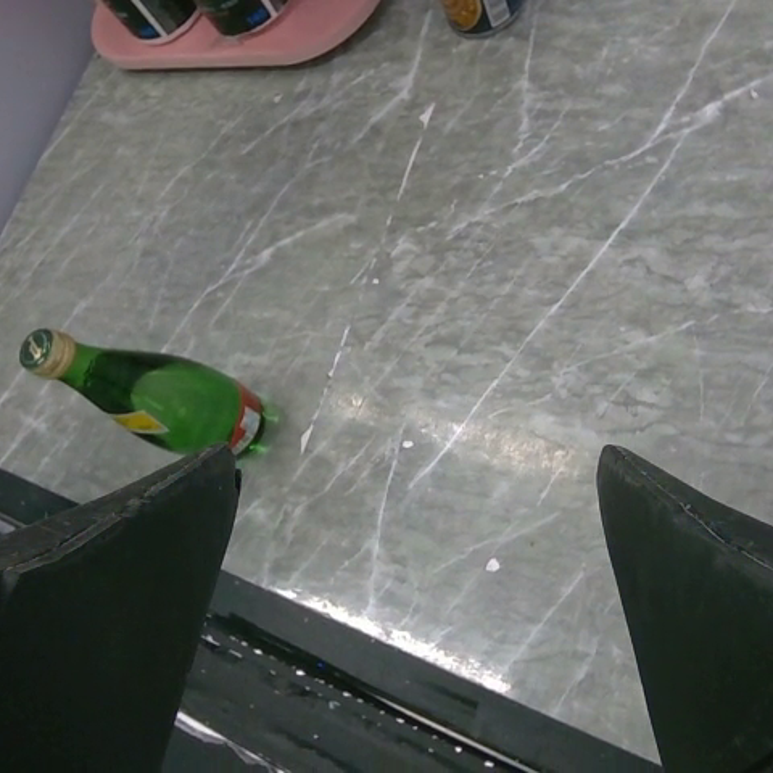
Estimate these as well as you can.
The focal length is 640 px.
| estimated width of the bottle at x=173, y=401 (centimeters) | 6 |
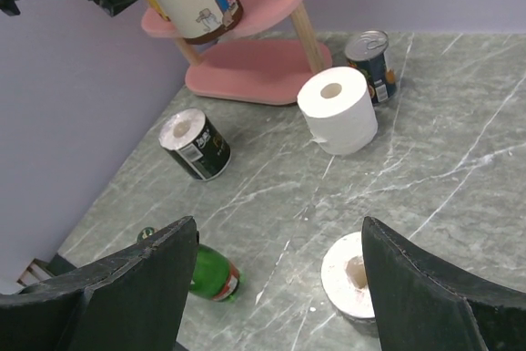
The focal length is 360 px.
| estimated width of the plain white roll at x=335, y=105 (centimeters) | 10 |
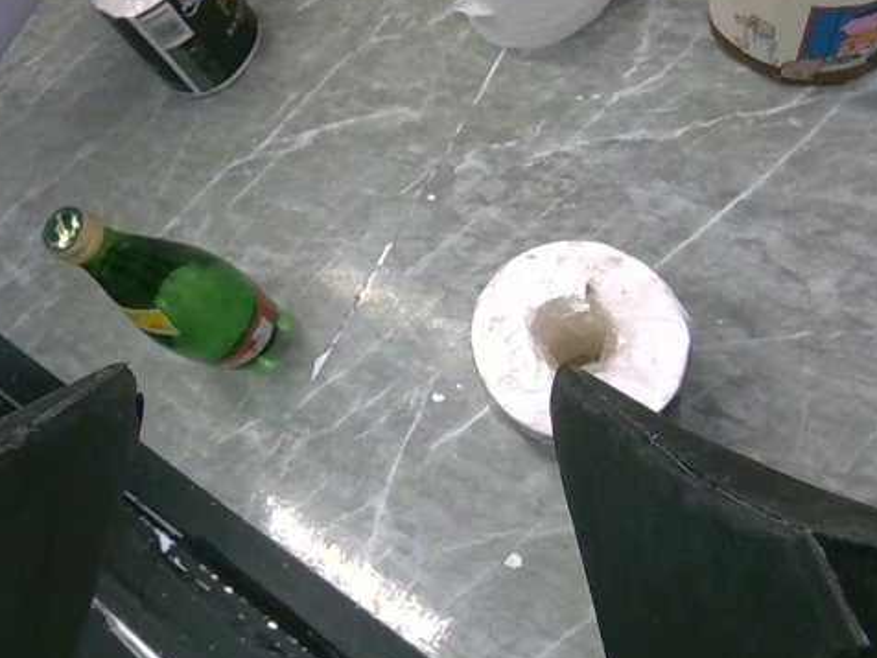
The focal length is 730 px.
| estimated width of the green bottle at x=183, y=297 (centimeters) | 6 |
